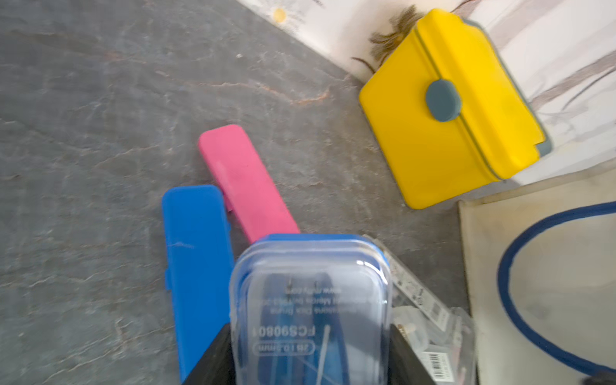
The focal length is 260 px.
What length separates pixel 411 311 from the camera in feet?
0.88

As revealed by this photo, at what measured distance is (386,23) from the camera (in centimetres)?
40.0

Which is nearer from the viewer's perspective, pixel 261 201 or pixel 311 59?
pixel 261 201

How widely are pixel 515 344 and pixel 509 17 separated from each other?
1.378 ft

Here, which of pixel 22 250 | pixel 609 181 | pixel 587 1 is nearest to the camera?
pixel 22 250

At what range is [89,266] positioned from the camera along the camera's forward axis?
19.1 centimetres

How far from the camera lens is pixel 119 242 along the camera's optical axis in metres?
0.20

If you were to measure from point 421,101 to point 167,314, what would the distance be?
34.3 cm

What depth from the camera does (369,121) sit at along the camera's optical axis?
1.319 ft

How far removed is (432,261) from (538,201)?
0.525ft

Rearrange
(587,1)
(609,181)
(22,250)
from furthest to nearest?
(587,1), (609,181), (22,250)

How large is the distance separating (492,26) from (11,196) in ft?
1.91

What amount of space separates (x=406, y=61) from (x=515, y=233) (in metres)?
0.27

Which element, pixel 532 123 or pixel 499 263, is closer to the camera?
pixel 532 123

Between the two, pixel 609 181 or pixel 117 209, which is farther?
pixel 609 181

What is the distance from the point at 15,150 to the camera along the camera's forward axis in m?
0.19

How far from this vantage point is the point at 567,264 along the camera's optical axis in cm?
29.3

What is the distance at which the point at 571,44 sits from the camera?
398mm

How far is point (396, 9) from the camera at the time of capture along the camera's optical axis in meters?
0.38

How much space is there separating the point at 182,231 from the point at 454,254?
0.38 m

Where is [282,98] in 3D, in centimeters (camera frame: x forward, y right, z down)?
(33.8, -3.3, -11.5)

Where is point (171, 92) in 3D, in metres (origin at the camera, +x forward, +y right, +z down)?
(0.267, -0.140, -0.096)

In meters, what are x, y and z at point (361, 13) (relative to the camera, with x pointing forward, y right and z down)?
(0.391, 0.081, -0.255)
